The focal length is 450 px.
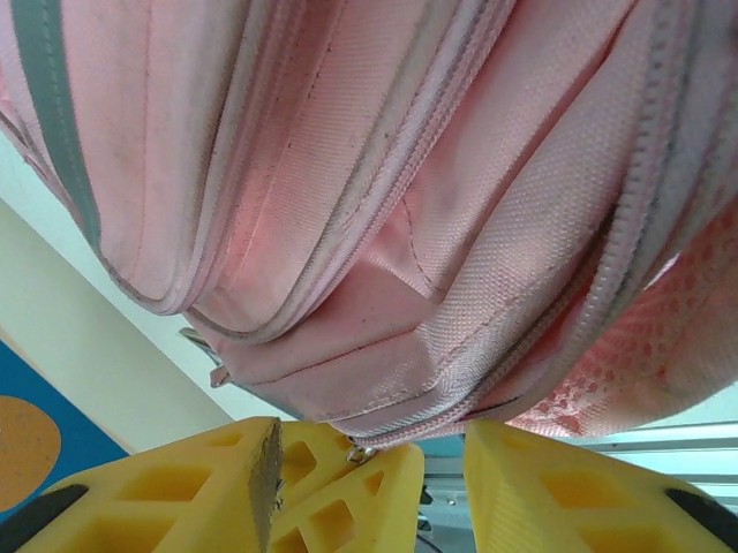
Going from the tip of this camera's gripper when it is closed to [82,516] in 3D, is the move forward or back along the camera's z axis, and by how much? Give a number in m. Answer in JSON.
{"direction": "back", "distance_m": 0.037}

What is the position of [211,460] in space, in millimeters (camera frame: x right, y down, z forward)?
(-25, 29, 72)

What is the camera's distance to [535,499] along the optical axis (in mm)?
62

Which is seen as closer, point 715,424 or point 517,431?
point 517,431

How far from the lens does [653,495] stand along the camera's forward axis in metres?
0.062

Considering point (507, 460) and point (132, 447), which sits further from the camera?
point (132, 447)

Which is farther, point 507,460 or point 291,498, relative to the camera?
point 291,498

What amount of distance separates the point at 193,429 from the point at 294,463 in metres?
0.708

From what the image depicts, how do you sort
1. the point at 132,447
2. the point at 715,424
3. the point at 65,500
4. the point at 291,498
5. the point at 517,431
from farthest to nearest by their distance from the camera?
the point at 132,447 → the point at 715,424 → the point at 291,498 → the point at 517,431 → the point at 65,500

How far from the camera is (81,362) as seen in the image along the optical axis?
0.705 meters

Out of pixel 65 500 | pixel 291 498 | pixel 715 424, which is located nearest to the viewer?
pixel 65 500

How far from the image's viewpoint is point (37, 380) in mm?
669

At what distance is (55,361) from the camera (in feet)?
2.260

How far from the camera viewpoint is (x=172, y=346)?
2.158 ft

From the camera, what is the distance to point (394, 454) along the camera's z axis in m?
0.124

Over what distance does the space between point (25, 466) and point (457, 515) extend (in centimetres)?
59.3

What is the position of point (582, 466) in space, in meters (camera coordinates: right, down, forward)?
(0.034, 0.030, 0.071)

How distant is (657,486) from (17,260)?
87.5 cm

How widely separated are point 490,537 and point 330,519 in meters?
0.054

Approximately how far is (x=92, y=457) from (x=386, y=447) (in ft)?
2.378

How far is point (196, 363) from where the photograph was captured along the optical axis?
0.647m

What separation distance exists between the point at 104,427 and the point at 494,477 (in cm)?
77.4

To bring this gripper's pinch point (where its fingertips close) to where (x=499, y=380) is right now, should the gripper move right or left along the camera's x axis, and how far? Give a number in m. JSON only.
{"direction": "right", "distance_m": 0.026}

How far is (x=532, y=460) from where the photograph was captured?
7.2 centimetres

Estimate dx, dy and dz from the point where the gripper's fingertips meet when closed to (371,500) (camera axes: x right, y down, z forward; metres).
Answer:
(0.000, 0.024, 0.022)

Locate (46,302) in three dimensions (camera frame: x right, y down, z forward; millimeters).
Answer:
(-505, 41, 708)

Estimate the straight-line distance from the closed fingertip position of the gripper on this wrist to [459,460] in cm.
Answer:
34.0
